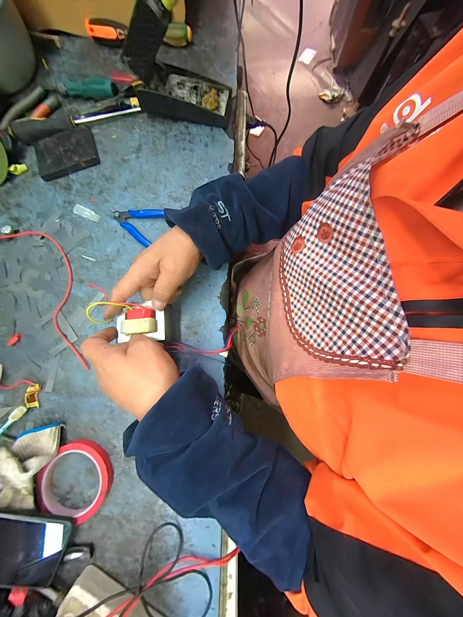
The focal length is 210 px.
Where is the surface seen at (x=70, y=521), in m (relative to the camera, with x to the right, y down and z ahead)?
(-0.211, 0.280, 0.274)

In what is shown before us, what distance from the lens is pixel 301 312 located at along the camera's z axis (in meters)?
0.210

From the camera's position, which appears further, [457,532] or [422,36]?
[422,36]

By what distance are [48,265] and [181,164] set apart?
0.969 feet

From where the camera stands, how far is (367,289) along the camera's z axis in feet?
0.510

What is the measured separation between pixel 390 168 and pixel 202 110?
366 millimetres

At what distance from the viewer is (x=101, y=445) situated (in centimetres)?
30.7

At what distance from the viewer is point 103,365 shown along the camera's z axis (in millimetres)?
215

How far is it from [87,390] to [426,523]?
38.7 cm

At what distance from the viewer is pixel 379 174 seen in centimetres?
17.3

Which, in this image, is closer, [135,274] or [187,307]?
[135,274]

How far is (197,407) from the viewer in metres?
0.198

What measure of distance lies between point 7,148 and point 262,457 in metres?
0.636

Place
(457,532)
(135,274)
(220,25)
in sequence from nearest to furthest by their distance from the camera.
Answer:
(457,532) → (135,274) → (220,25)

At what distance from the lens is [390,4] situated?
1.201 m

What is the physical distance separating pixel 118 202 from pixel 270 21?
237.5 centimetres

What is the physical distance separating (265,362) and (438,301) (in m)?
0.227

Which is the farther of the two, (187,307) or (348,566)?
(187,307)

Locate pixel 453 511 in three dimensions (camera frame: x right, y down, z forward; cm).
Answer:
(11.6, 10.7, 11.0)

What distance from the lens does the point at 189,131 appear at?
40.5cm

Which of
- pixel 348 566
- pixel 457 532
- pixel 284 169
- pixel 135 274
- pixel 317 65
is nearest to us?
pixel 457 532

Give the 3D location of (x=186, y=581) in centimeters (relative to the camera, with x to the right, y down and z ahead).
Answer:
(-6.0, 36.5, 28.0)

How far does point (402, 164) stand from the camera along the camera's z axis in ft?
0.519
